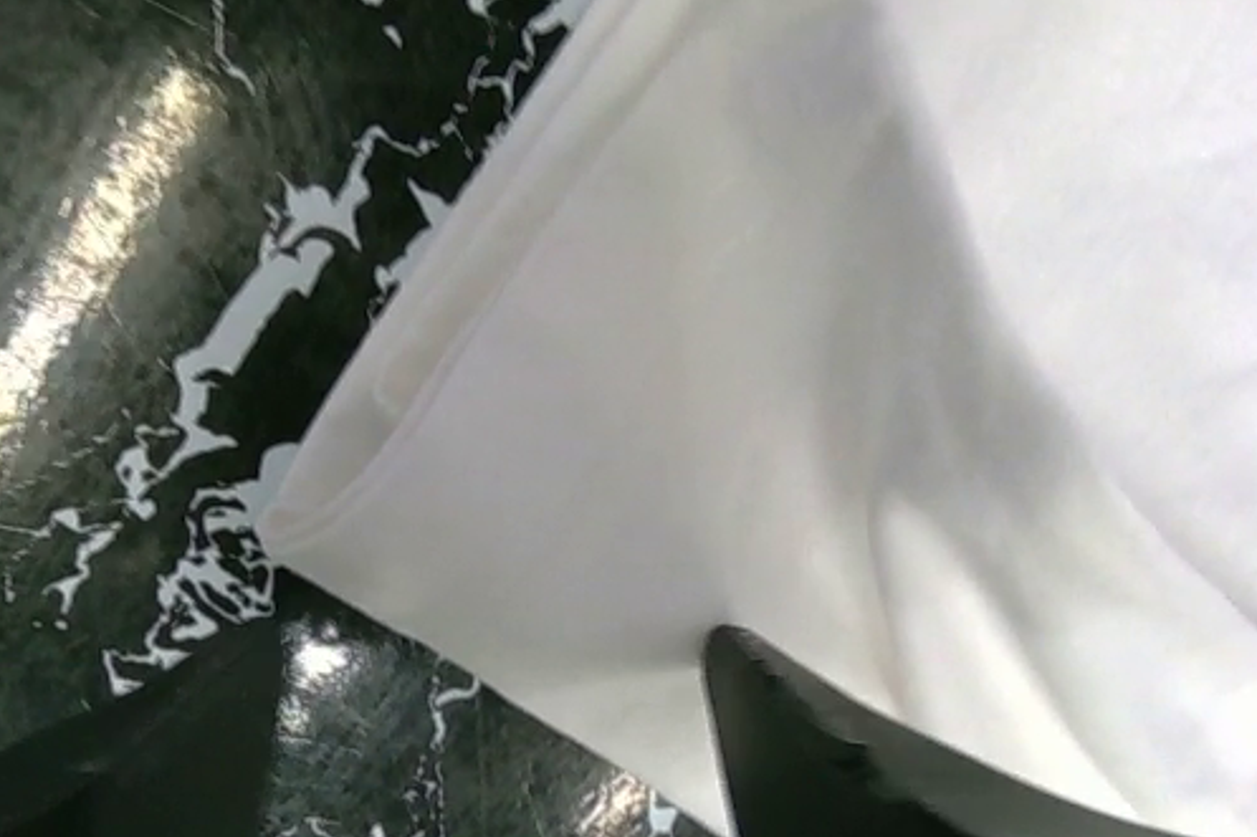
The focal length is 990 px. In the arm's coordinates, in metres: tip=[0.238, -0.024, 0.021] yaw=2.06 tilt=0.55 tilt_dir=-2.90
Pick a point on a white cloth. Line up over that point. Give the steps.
White cloth: pixel (861, 319)
Spot straight below the gripper: (484, 624)
Error right in the image ≈ 0.058 m
Error up in the image ≈ 0.049 m
Image right, in the arm's axes = (cos(yaw), sin(yaw)) = (cos(2.06), sin(2.06)) = (-0.470, 0.883)
Image up, in the arm's axes = (-sin(yaw), cos(yaw)) = (-0.883, -0.470)
Move = error right · image right + error up · image up = 0.058 · (-0.470, 0.883) + 0.049 · (-0.883, -0.470) = (-0.071, 0.028) m
Goal = tip + move = (0.238, -0.024) + (-0.071, 0.028) = (0.167, 0.004) m
Length of the move = √((-0.071)² + 0.028²) = 0.076 m
Already lined up (within 0.02 m)? 0.076 ≥ 0.02, so no
